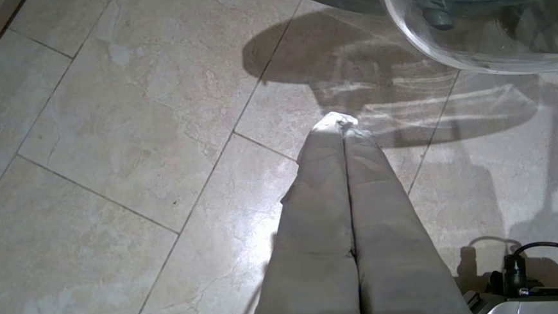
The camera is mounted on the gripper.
Input: Distance of the surface at <472, 136> from the lens (millimetres)?
Output: Looks like 767 mm.
Input: Checking: how far is the surface at <142, 68> from my camera right now (millimetres)?
Output: About 846 mm.
Input: Could you work out the distance between the surface at <526, 213> and the surface at <142, 68> (millimetres)?
Output: The distance is about 781 mm.
Input: Compute the depth of the surface at <315, 56> in camera coordinates. (Unit: millimetres)
Output: 828 mm.
Input: Let me check the distance from the surface at <52, 115> to the surface at <315, 56>. (Unit: millimetres)
Output: Looks like 526 mm.
